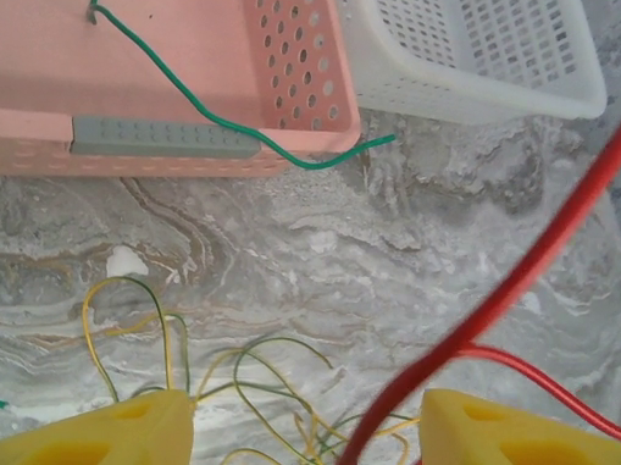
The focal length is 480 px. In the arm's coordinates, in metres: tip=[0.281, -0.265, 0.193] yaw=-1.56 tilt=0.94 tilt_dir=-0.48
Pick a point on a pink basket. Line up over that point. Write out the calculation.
Pink basket: pixel (6, 59)
Going straight down, the gripper lands at: (108, 411)
Gap right in the picture ≈ -0.077 m
Gap up in the picture ≈ 0.171 m
Picture right, in the arm's axes = (cos(yaw), sin(yaw)) = (cos(-1.56), sin(-1.56)) = (0.011, -1.000)
Picture up, in the arm's axes = (-sin(yaw), cos(yaw)) = (1.000, 0.011)
Move = gap right × picture right + gap up × picture up = -0.077 × (0.011, -1.000) + 0.171 × (1.000, 0.011) = (0.170, 0.079) m
Goal = tip + move = (0.281, -0.265) + (0.170, 0.079) = (0.451, -0.186) m
Distance to move = √(0.170² + 0.079²) = 0.187 m
Lined up already (within 0.02 m)? 0.187 ≥ 0.02, so no
